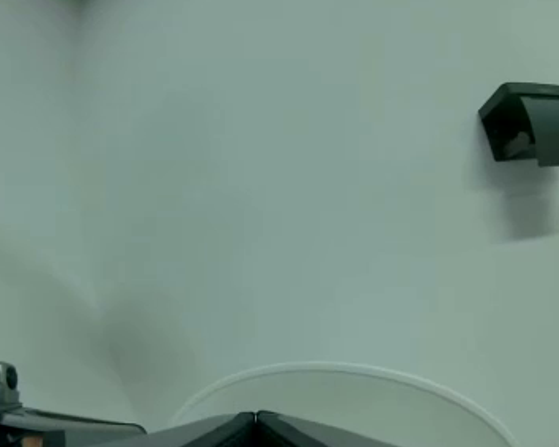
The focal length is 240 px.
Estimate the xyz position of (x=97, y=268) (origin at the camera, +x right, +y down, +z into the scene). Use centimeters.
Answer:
(-55.1, 10.9, 60.1)

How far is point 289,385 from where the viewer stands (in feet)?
1.359

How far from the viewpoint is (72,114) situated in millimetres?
702

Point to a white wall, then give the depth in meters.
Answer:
(274, 152), 0.468 meters

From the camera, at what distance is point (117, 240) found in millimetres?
576

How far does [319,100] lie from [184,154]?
0.994ft

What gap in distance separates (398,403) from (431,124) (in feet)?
1.683

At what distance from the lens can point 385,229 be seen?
40.0 centimetres

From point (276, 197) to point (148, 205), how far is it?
1.071ft

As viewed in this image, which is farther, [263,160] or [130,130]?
[130,130]

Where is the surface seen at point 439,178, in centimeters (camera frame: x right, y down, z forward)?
(27.0, -8.8, 38.4)

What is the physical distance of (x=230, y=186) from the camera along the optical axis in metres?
0.487

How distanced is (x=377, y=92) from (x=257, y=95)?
0.752 ft

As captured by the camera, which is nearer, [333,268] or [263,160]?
[333,268]

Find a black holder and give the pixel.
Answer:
[536,124]

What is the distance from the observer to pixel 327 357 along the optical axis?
0.402 metres

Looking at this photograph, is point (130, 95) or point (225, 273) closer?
point (225, 273)

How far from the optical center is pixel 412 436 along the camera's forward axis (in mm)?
331

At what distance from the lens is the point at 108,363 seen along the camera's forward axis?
1.805 feet
